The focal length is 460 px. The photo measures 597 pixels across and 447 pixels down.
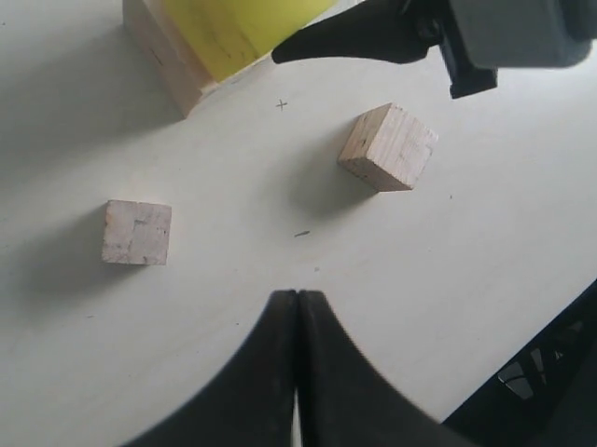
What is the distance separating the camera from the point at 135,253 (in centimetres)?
28.9

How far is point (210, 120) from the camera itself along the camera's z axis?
347 mm

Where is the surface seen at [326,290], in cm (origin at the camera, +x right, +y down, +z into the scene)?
(2.5, 7.2, 37.8)

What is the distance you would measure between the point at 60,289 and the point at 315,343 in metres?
0.276

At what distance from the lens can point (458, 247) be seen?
425mm

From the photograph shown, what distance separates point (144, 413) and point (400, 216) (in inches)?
10.00

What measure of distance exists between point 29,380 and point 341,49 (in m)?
0.285

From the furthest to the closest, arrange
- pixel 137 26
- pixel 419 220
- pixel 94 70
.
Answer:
pixel 419 220, pixel 94 70, pixel 137 26

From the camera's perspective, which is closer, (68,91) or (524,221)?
(68,91)

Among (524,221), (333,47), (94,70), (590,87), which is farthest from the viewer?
(590,87)

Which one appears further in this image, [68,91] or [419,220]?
[419,220]

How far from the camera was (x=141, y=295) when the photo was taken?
32.8 cm

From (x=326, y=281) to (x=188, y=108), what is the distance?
17.5 centimetres

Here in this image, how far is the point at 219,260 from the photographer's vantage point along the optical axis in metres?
0.348

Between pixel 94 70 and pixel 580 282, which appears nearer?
pixel 94 70

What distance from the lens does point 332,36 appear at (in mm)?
222

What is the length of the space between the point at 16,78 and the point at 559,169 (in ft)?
1.576

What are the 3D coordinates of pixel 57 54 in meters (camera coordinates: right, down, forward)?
(-0.161, -0.100, 0.312)

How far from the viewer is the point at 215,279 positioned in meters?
0.347

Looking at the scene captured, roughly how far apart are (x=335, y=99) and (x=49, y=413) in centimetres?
30.9

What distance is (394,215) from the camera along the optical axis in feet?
1.317

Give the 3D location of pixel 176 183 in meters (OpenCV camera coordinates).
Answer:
(-0.088, -0.014, 0.337)

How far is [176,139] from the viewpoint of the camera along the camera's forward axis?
13.30 inches
